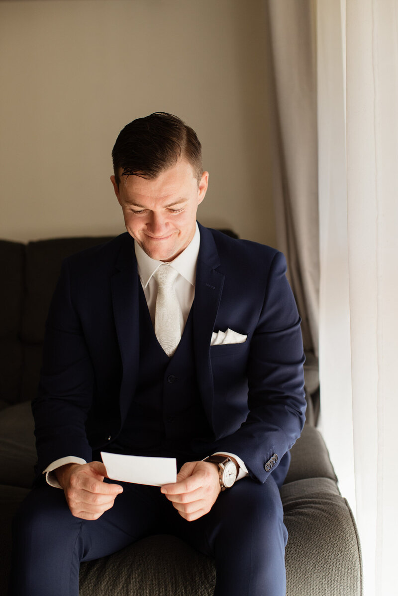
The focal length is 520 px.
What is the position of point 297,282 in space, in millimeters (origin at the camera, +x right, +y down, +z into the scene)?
(451, -69, 2363)

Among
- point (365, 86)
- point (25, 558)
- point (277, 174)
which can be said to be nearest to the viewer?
point (25, 558)

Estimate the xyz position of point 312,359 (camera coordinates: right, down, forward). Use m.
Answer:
(0.49, 0.27, 2.26)

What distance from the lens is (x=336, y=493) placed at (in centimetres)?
150

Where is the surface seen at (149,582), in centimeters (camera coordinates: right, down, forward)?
(-11, 64, 116)

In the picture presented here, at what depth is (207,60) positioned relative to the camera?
101 inches

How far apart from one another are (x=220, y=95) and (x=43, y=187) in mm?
1044

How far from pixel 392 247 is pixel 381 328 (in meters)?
0.19

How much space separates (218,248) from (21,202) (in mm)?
1711

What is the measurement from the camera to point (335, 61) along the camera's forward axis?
1.76 meters

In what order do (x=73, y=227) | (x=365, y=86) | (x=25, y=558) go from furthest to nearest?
1. (x=73, y=227)
2. (x=365, y=86)
3. (x=25, y=558)

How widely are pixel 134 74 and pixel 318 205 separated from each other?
3.97 ft

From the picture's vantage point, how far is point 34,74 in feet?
8.75

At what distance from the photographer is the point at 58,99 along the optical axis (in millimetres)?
2672

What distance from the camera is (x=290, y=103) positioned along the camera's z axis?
2.12 m

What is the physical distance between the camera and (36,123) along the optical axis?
2.71 meters

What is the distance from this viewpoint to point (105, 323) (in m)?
1.39

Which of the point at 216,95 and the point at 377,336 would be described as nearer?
the point at 377,336

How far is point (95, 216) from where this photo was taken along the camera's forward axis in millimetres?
2752

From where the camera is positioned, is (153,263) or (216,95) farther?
(216,95)

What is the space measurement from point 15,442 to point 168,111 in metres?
1.71

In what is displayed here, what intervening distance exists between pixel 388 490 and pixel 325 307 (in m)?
0.85
